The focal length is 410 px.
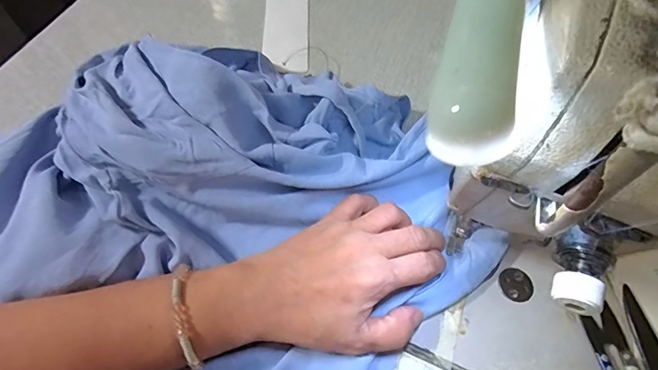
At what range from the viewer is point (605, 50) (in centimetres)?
11.9

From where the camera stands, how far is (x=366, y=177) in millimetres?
300

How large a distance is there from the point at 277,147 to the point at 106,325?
0.152m

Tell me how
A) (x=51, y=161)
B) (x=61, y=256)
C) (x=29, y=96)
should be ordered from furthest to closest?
(x=29, y=96)
(x=51, y=161)
(x=61, y=256)

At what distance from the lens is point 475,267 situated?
0.950 ft

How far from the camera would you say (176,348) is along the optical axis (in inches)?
9.53

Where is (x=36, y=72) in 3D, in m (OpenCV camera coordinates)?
(-0.282, -0.108, 0.390)

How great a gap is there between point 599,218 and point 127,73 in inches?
12.98

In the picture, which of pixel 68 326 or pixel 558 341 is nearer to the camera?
pixel 68 326

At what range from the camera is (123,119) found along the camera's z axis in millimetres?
276

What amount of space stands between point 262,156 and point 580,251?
0.655 feet

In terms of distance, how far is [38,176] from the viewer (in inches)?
11.75

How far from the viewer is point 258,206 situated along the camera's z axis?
0.296 meters

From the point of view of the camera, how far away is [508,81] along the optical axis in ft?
0.315

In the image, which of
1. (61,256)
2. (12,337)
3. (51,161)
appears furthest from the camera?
(51,161)

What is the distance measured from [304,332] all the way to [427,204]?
14.1cm

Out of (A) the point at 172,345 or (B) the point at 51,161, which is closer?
(A) the point at 172,345

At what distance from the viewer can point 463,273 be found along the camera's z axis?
0.287m

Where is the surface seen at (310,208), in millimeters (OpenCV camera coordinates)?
(-14, 17, 306)

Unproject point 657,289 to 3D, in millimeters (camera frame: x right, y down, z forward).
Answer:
(238, 76, 297)

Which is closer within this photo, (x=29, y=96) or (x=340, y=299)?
(x=340, y=299)

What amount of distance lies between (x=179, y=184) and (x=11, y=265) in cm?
11.7

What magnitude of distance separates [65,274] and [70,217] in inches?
1.60
